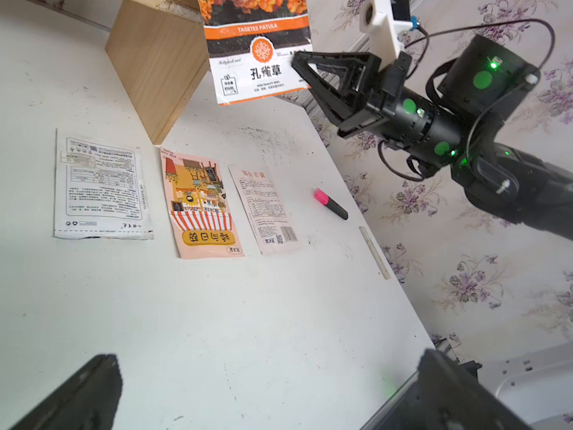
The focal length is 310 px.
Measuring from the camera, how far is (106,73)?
0.477 metres

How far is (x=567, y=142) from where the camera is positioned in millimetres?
679

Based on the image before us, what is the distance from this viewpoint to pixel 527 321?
2.383 ft

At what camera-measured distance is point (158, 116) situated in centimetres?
45.1

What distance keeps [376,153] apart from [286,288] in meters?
0.556

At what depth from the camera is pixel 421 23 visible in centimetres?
82.9

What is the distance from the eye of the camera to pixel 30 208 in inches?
12.37

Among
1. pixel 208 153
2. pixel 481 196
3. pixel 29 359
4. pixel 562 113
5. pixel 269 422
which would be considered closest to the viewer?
pixel 29 359

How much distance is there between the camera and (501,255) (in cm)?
75.1

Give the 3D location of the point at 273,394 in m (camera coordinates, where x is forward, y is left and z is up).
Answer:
(0.410, 0.018, -0.209)

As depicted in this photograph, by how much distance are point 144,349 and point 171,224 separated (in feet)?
0.500

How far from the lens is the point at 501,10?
0.726 metres

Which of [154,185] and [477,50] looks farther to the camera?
[154,185]

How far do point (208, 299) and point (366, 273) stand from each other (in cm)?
40.6

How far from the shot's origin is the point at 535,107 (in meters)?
0.705

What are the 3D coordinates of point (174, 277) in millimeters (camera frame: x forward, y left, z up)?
(391, 141, -72)

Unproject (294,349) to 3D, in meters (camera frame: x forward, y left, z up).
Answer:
(0.468, -0.009, -0.179)

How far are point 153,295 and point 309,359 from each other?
0.245m

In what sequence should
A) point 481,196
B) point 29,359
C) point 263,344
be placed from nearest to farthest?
point 29,359
point 481,196
point 263,344

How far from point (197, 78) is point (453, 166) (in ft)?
1.076

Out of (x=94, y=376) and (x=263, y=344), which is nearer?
(x=94, y=376)

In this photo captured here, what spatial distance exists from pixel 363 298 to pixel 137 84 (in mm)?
552

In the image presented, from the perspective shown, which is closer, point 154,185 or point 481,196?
point 481,196
